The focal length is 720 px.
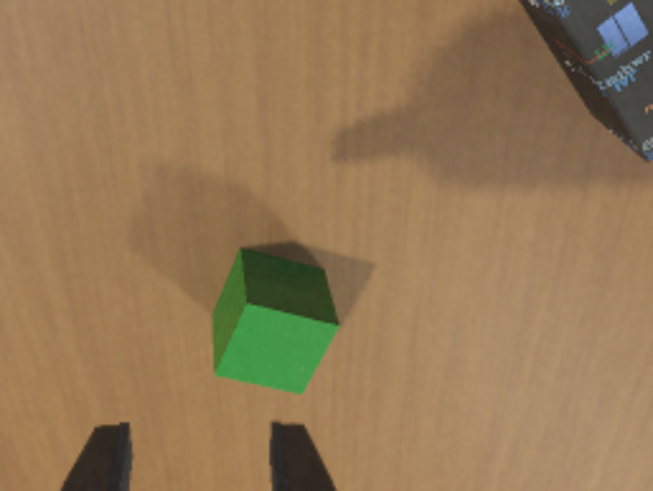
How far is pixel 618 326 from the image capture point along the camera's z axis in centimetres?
28.9

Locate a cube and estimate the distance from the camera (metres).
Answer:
[273,321], 0.221 metres

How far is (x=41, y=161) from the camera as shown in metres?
0.211

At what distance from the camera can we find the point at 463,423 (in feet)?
1.007

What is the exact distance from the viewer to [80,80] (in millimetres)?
200

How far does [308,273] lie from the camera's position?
245 millimetres

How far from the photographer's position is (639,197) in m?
0.256

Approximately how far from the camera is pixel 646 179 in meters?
0.253
